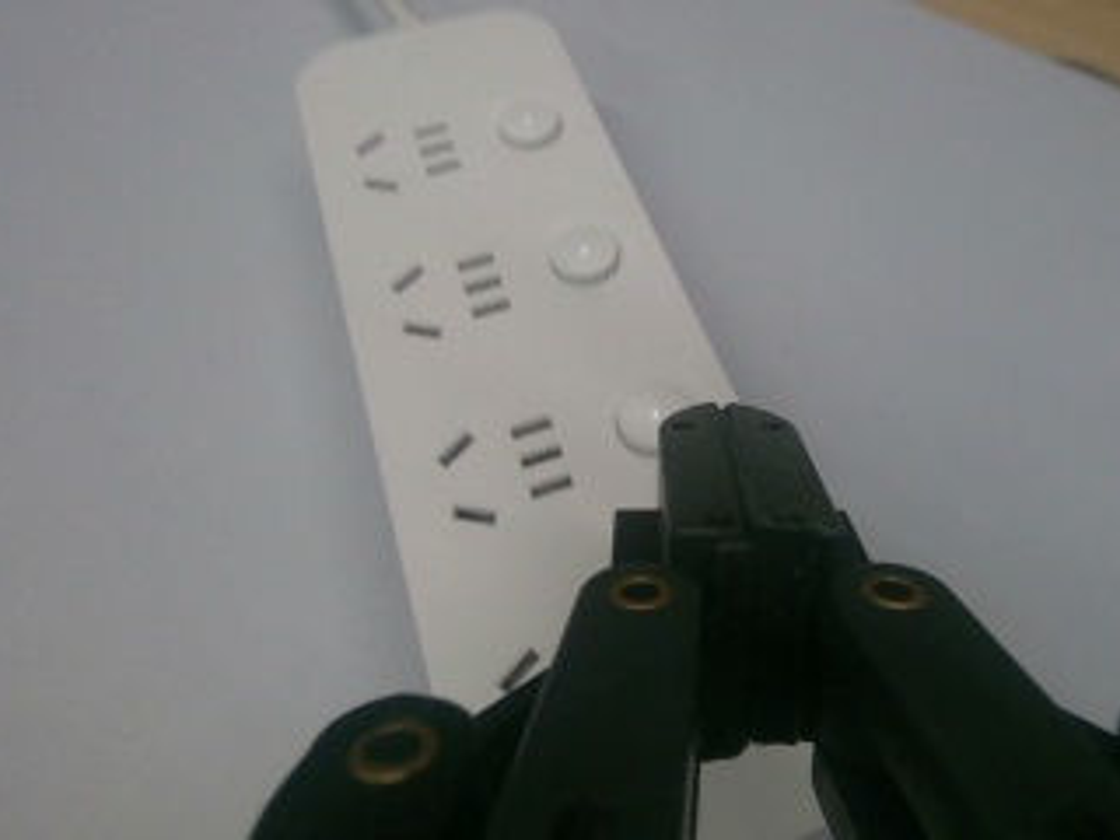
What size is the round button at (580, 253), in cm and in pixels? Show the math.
Actual size ≈ 1.4 cm
Edges: (551, 253), (617, 253)
Apparent size = 617 − 551 = 66 px
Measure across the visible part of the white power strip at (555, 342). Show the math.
Actual size ≈ 6.6 cm
Edges: (362, 387), (689, 312)
Apparent size = √((689 − 362)² + (387 − 312)²) = 335 px
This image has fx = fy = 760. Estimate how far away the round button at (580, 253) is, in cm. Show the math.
Depth = focal length × actual size ÷ apparent size = 760 × 1.4 ÷ 66 = 16.1 cm
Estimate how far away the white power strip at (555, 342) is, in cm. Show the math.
Depth = focal length × actual size ÷ apparent size = 760 × 6.6 ÷ 335 = 15.0 cm
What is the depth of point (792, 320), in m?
0.192
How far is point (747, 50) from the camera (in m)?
0.242
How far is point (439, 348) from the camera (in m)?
0.149
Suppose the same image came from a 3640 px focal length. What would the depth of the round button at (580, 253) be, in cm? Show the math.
Depth = focal length × actual size ÷ apparent size = 3640 × 1.4 ÷ 66 = 77.2 cm
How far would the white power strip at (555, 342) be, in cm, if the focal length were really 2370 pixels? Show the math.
Depth = focal length × actual size ÷ apparent size = 2370 × 6.6 ÷ 335 = 46.7 cm
